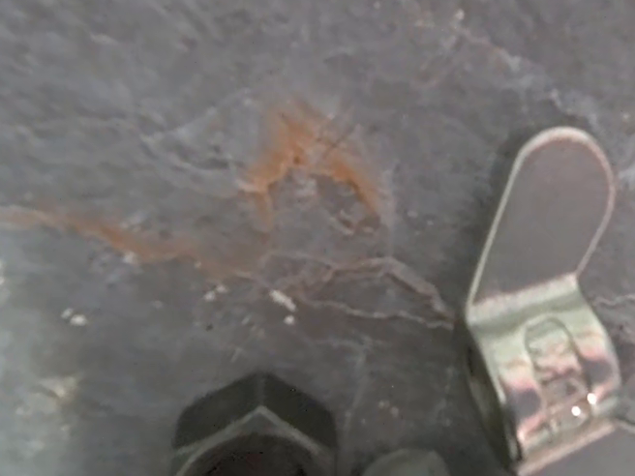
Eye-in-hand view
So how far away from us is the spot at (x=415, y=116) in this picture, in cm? Approximately 8.4 centimetres
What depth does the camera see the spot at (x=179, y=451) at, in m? Approximately 0.085 metres
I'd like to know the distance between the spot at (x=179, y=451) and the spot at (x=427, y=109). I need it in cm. Approximately 5.1 centimetres
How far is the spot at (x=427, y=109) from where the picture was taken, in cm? Approximately 8.4 centimetres
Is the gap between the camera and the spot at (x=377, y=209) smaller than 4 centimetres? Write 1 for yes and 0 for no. 0
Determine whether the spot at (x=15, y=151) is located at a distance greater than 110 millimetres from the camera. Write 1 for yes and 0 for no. 0
